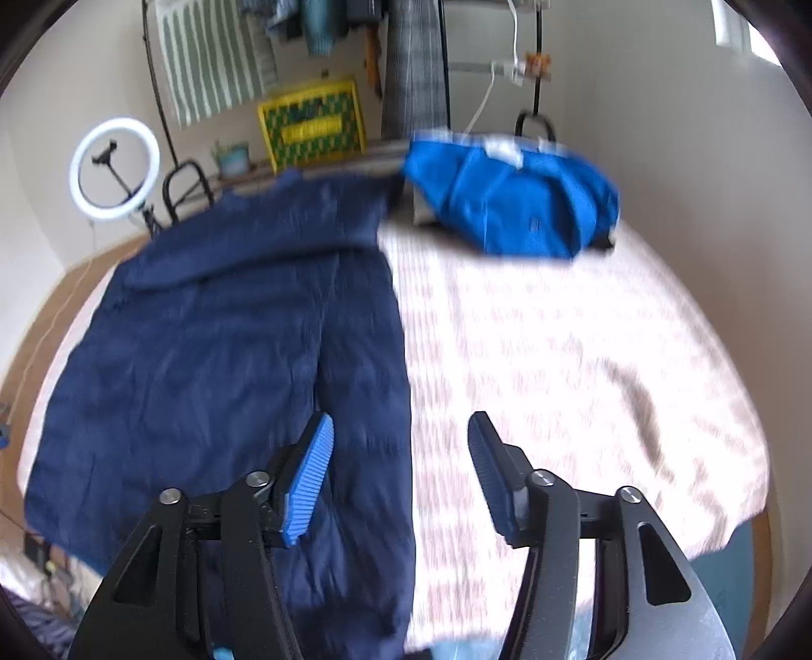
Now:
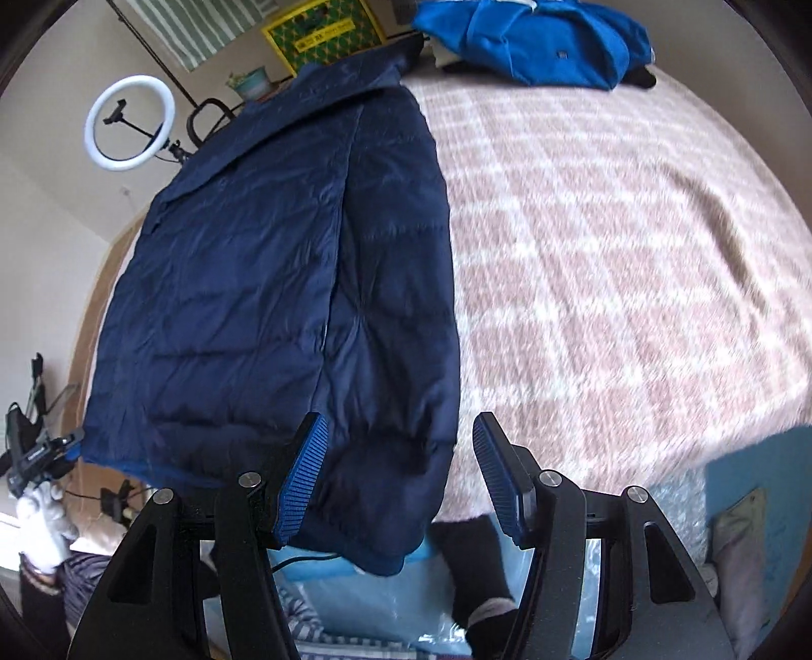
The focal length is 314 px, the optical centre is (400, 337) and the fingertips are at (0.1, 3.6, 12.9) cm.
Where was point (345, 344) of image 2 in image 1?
[321, 530]
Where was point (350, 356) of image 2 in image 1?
[325, 541]
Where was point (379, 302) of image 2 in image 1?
[351, 506]
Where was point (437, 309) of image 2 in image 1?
[401, 523]
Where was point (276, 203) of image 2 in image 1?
[249, 358]
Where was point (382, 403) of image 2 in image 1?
[354, 584]
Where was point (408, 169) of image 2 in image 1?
[379, 368]
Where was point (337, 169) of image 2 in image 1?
[311, 342]
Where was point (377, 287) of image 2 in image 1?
[350, 495]
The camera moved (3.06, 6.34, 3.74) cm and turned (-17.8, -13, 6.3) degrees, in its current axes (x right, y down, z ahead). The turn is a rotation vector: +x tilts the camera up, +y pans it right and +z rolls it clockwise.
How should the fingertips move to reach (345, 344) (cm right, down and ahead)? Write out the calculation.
Same point in image 1: (321, 530)
Lens distortion: too large to triangulate
Depth ~ 16.1 cm
Right of the camera = (x - centre x) * depth / focal length = (345 - 400) * 16.1 / 314 = -2.8 cm
Down from the camera = (y - centre y) * depth / focal length = (344 - 337) * 16.1 / 314 = 0.4 cm
From the fingertips = (right, down, depth) - fingertips = (-2.8, 0.4, 16.1) - (0.1, 3.6, 12.9) = (-2.9, -3.2, 3.2) cm
Would closing now pinch that exact spot? no
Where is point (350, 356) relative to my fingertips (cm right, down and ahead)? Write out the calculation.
Same point in image 1: (325, 541)
Lens distortion: too large to triangulate
Depth ~ 15.8 cm
Right of the camera = (x - centre x) * depth / focal length = (350 - 400) * 15.8 / 314 = -2.5 cm
Down from the camera = (y - centre y) * depth / focal length = (356 - 337) * 15.8 / 314 = 1.0 cm
From the fingertips = (right, down, depth) - fingertips = (-2.5, 1.0, 15.8) - (0.1, 3.6, 12.9) = (-2.6, -2.6, 2.9) cm
Would closing now pinch that exact spot? no
